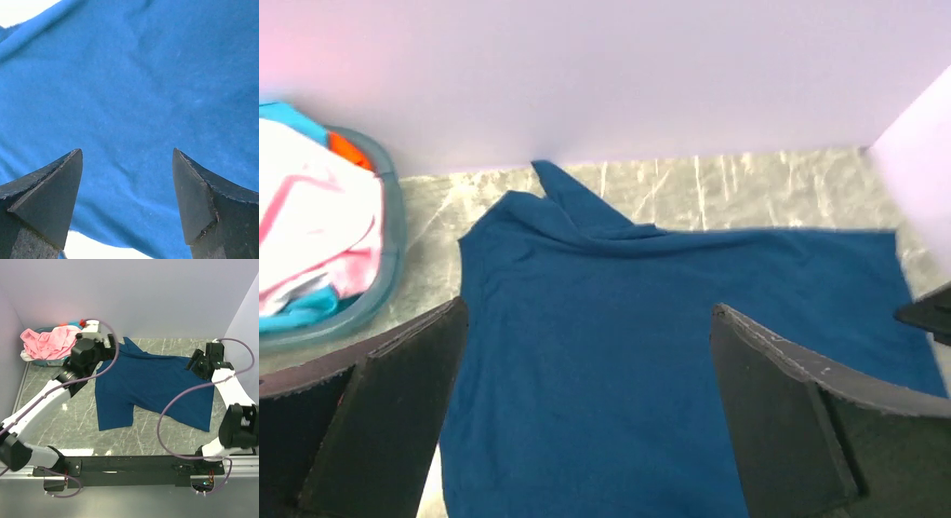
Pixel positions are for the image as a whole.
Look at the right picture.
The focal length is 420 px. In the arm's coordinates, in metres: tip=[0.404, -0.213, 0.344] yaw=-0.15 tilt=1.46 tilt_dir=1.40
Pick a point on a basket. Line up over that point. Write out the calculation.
Basket: pixel (389, 248)
Spot straight below the gripper: (525, 453)
Offset right in the picture ≈ -0.156 m
Offset up in the picture ≈ 0.164 m
Picture right, in the arm's axes = (cos(yaw), sin(yaw)) = (cos(-0.15), sin(-0.15)) = (0.989, -0.149)
Picture up, in the arm's axes = (-sin(yaw), cos(yaw)) = (0.149, 0.989)
Move = offset right × picture right + offset up × picture up = -0.156 × (0.989, -0.149) + 0.164 × (0.149, 0.989) = (-0.130, 0.185) m
Target = tip + move = (0.404, -0.213) + (-0.130, 0.185) = (0.274, -0.028) m
Length of the move = √((-0.130)² + 0.185²) = 0.226 m
Lined up to begin with (within 0.02 m)? 0.226 ≥ 0.02, so no
